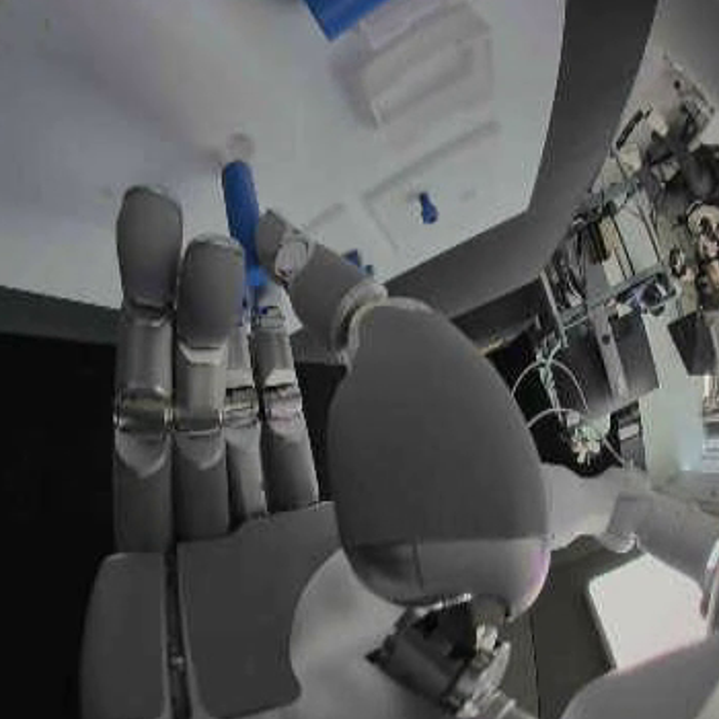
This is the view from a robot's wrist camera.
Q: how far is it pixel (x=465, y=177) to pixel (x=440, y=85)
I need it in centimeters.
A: 9.0cm
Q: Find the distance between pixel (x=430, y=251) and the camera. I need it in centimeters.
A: 31.3cm
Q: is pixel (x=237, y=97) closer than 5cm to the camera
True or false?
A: False
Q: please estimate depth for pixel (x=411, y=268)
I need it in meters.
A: 0.341m
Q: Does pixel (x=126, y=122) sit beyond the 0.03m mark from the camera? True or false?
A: True
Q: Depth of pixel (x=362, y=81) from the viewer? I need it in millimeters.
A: 110mm
